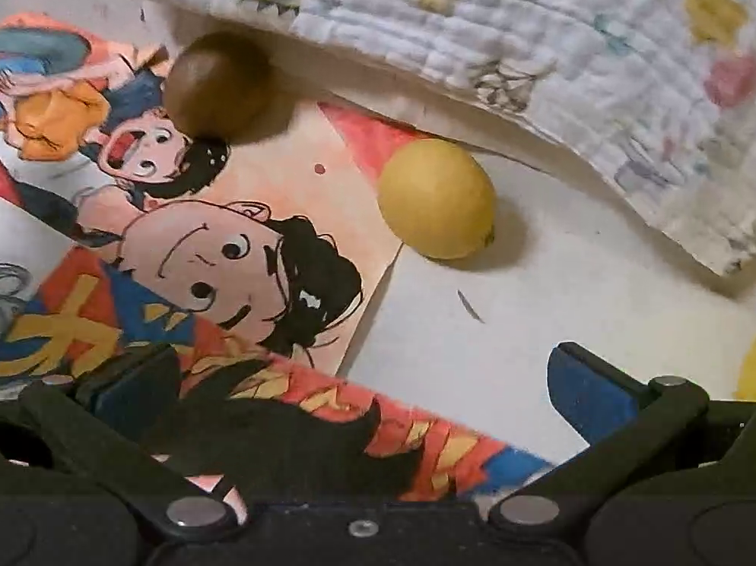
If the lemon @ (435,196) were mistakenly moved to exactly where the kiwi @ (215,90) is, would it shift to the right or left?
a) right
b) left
b
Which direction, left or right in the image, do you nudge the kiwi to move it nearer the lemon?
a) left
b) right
b
